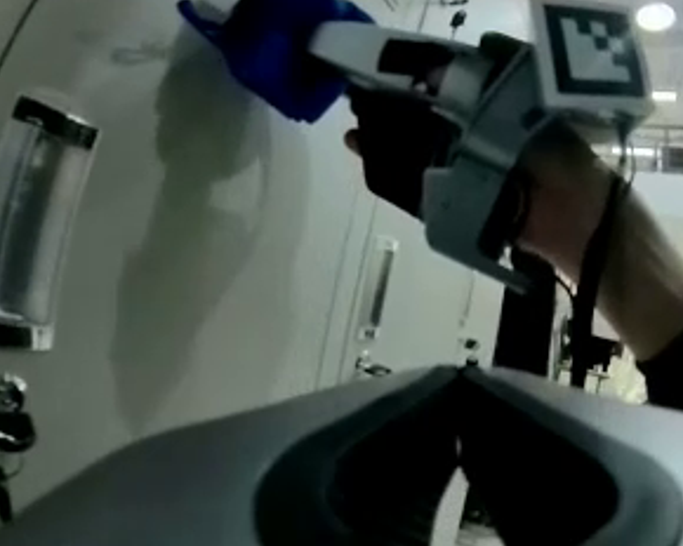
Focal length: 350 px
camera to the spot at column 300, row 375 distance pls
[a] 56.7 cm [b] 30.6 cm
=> [b]
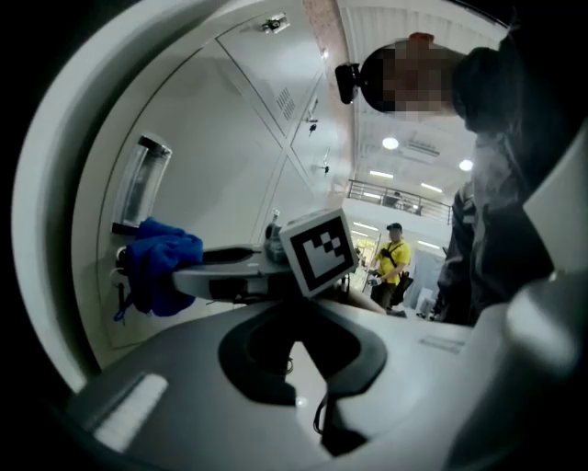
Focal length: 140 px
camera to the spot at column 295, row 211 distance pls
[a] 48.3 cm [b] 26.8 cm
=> [a]
